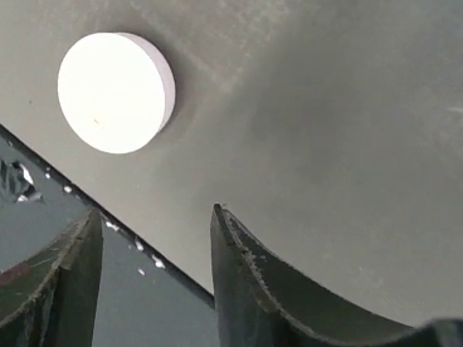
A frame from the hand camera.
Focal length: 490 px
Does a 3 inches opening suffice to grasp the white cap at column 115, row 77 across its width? Yes.
